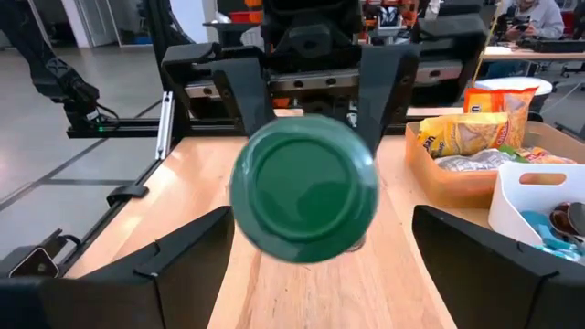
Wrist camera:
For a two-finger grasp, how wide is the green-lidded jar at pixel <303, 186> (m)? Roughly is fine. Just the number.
0.05
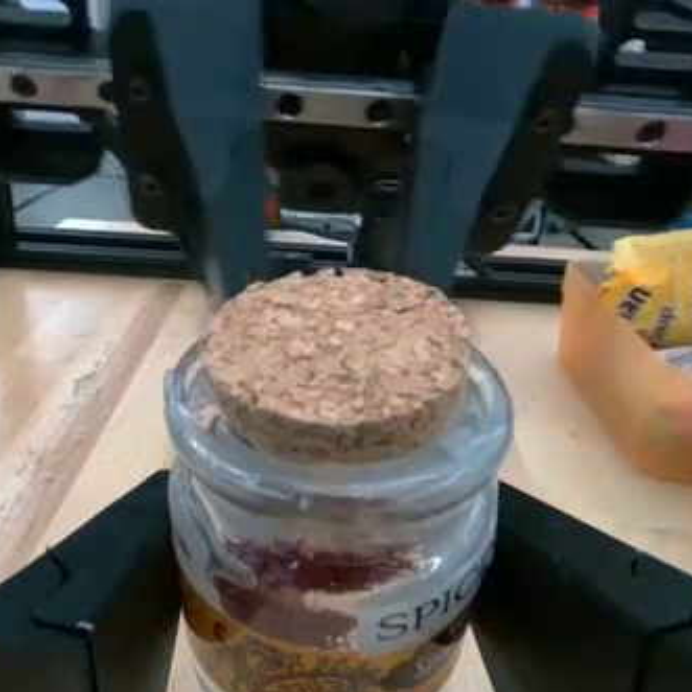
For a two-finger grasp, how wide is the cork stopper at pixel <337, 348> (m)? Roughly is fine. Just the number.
0.03
